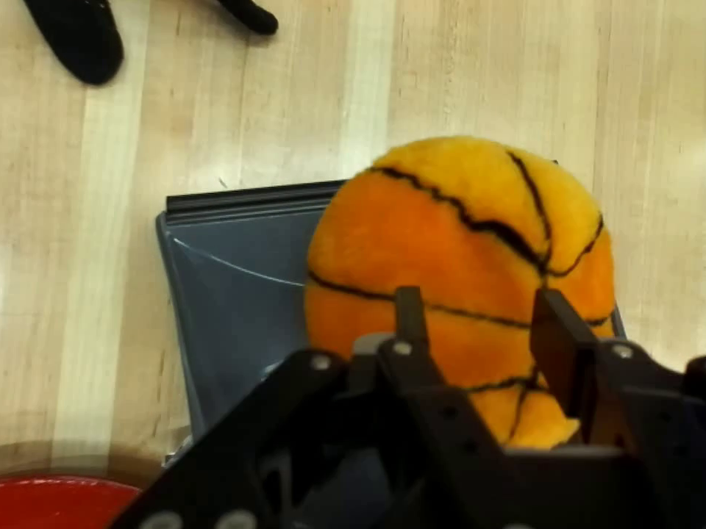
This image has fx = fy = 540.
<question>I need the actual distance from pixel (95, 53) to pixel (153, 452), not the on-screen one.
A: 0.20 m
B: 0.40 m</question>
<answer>A</answer>
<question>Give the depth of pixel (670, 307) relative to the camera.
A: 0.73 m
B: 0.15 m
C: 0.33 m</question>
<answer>C</answer>
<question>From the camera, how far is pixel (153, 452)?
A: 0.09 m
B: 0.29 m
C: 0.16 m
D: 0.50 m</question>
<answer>B</answer>
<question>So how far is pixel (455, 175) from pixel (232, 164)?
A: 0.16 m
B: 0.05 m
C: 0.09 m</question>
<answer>A</answer>
